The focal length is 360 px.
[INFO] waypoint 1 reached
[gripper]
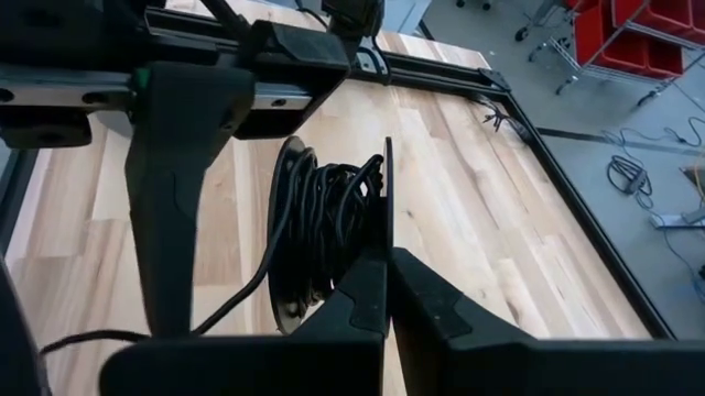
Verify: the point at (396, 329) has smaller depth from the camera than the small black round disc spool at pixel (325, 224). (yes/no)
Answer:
Yes.
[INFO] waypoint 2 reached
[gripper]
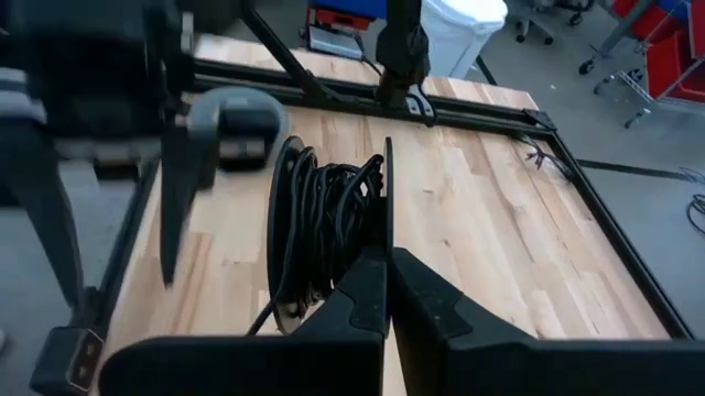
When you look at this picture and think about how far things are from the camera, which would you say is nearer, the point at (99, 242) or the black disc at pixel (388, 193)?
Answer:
The black disc at pixel (388, 193).
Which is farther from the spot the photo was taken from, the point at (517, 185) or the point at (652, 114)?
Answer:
The point at (652, 114).
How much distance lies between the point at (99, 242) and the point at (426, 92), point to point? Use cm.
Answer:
62 cm.
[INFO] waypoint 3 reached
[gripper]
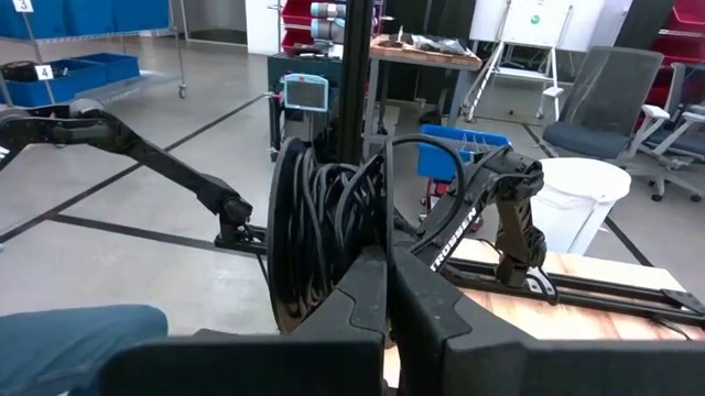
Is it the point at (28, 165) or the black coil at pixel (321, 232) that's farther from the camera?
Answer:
The point at (28, 165).
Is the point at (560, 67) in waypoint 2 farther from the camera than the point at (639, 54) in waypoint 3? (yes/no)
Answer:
Yes.
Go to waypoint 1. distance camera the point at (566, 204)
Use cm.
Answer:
60 cm.
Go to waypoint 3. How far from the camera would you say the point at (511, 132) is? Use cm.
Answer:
425 cm.
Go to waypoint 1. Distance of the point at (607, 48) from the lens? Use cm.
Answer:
265 cm.
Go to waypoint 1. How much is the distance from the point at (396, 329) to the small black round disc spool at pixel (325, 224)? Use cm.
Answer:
5 cm.
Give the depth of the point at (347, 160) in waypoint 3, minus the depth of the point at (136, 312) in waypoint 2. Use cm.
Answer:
28 cm.
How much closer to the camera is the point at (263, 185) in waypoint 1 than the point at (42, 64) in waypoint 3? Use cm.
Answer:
241 cm.
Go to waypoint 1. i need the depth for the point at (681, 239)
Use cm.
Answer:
221 cm.
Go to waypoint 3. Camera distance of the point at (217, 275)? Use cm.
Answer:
181 cm.
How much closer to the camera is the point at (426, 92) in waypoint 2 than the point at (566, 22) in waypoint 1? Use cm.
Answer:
226 cm.
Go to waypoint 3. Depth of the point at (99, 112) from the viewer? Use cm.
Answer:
41 cm.
